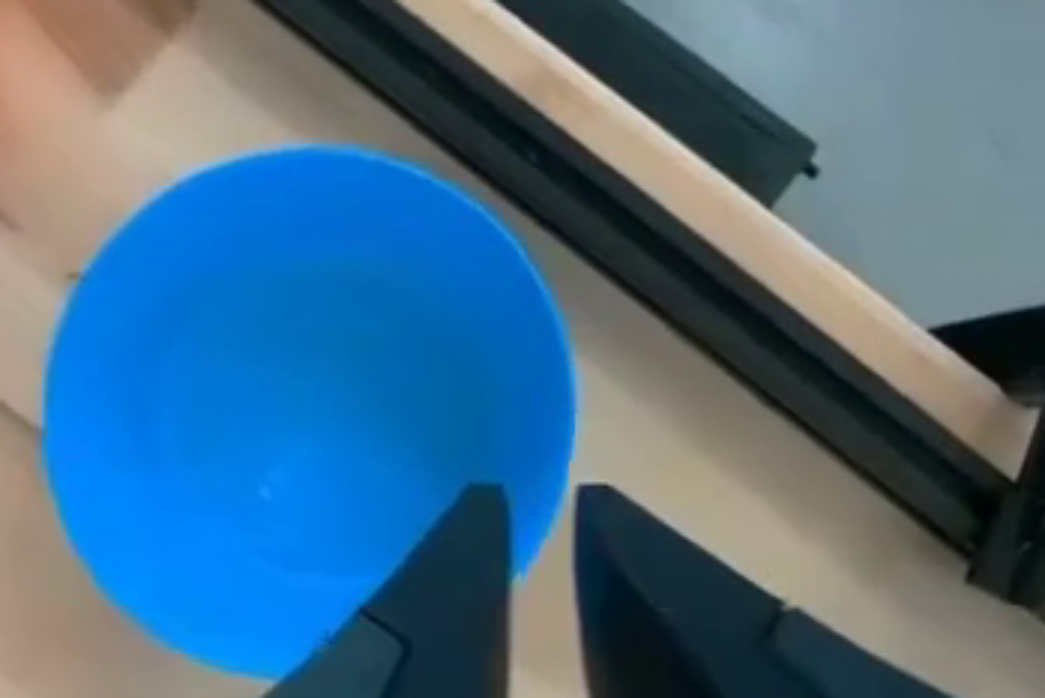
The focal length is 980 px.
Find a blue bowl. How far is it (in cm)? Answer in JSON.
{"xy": [309, 366], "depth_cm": 26.4}
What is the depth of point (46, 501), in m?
0.261
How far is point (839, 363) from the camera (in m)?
0.252
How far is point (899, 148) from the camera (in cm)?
115.7
